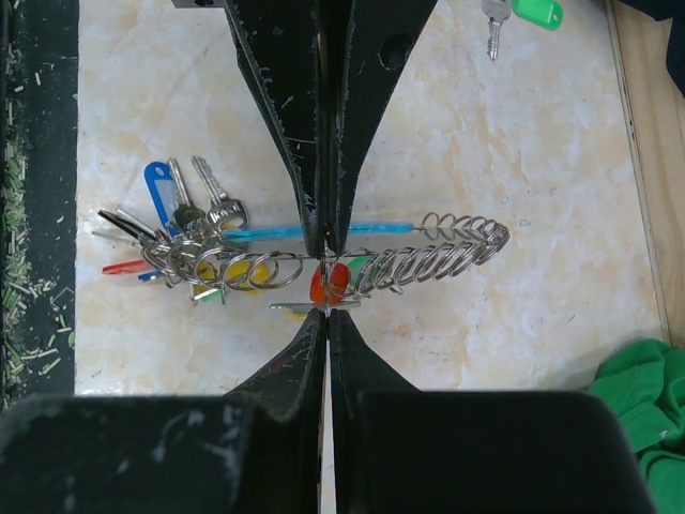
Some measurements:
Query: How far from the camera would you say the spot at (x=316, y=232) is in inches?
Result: 5.6 inches
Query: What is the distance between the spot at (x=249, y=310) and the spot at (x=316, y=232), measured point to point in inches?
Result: 5.6 inches
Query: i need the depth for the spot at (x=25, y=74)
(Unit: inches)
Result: 9.6 inches
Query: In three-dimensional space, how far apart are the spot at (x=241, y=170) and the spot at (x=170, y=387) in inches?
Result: 5.6 inches
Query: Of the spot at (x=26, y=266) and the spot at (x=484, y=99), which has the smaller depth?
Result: the spot at (x=26, y=266)
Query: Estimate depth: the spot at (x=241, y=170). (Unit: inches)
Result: 10.5 inches
